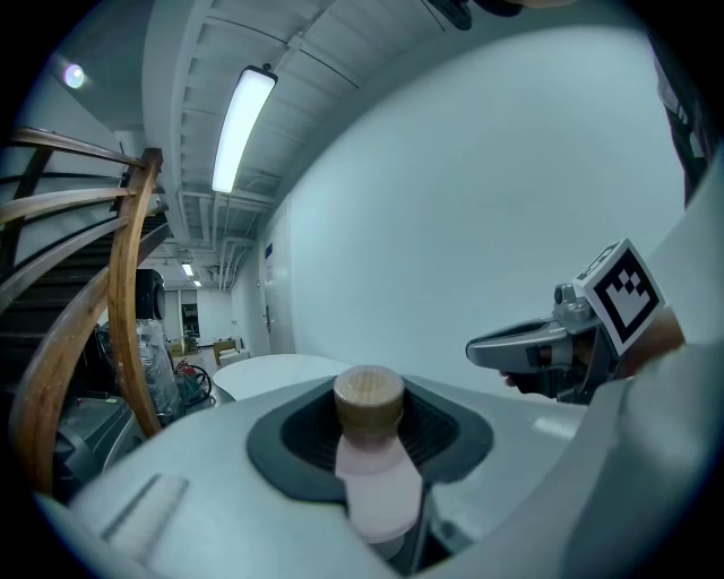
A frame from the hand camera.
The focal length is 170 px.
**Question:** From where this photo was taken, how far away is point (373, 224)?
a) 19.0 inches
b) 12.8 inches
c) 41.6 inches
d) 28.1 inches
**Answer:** d

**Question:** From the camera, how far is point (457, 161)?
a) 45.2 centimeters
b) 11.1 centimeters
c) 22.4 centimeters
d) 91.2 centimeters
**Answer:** a

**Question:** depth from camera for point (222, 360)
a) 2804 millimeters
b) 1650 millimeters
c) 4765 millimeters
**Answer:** a

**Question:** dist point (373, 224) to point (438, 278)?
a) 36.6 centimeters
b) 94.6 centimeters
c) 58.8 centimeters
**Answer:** a

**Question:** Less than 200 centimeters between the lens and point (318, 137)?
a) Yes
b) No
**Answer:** a

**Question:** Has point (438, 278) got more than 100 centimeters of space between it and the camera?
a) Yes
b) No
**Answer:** b

